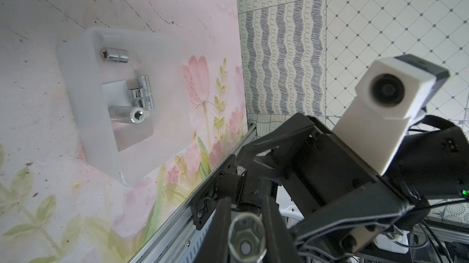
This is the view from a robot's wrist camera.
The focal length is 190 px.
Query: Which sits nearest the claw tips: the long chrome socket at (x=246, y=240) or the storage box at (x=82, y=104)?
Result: the long chrome socket
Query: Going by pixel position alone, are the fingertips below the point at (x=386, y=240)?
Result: no
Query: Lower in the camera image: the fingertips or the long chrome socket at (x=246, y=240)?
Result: the long chrome socket at (x=246, y=240)
